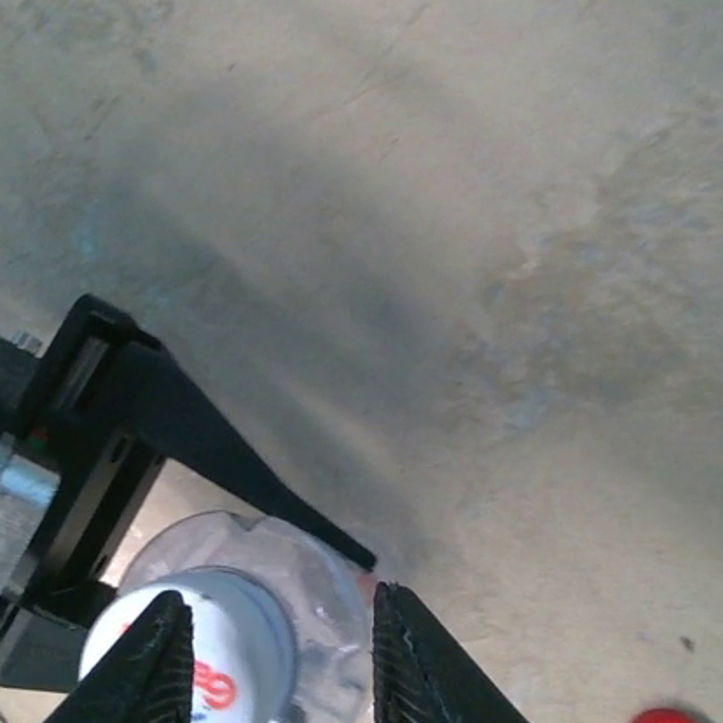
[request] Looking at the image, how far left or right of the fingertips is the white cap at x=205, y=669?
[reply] 0.012 metres to the left
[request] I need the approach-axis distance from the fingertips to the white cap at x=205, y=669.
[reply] Approx. 0.006 metres
